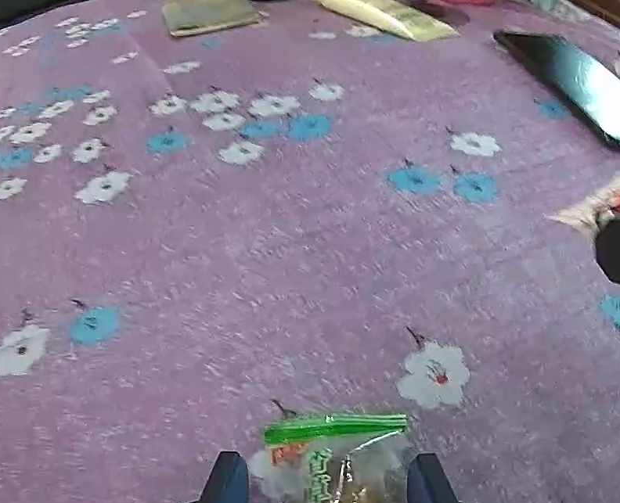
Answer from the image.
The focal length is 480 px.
### Which is the closer of the two, the point at (x=275, y=141) or the point at (x=51, y=455)?
point at (x=51, y=455)

### how far is the purple tablecloth at (x=254, y=268) from the point at (x=51, y=455) in real life
Report lengths in inches. Digits only.
3.8

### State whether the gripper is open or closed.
Open, with its tips apart

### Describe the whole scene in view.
A purple cloth printed with white and blue flowers covers the surface. A small clear plastic bag with a green top edge is at the bottom, between two dark gripper tips. A pale tube, a flat tan-coloured item and a dark, shiny phone lie toward the far side.

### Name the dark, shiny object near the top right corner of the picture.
A smartphone, lying flat

### How far back from the lens is the purple tablecloth at (x=254, y=268) in inches? Digits only.
7.0

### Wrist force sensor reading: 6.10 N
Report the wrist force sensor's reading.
6.10 N

